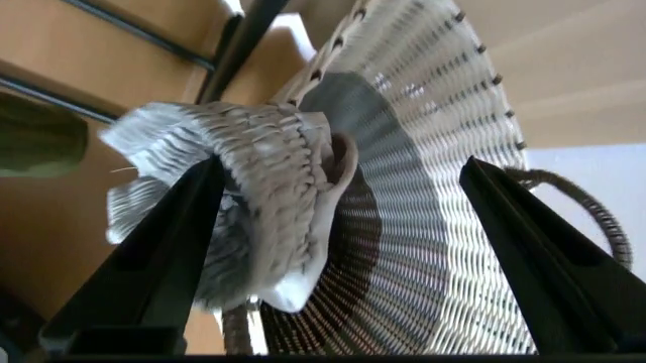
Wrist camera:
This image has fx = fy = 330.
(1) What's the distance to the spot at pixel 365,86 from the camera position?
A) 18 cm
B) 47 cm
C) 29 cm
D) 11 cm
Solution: B)
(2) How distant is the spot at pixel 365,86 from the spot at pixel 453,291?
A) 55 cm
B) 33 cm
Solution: B)
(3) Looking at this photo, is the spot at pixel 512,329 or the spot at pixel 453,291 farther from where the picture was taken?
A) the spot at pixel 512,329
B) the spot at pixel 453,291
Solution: B)
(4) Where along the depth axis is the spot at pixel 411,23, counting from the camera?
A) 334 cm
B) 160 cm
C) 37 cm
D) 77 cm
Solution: C)
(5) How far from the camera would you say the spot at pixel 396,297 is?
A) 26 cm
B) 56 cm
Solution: B)
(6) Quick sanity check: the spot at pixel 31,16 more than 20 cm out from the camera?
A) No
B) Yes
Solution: B)
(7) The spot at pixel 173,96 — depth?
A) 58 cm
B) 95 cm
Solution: A)
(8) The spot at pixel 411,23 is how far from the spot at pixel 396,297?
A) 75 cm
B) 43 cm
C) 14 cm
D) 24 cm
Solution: B)
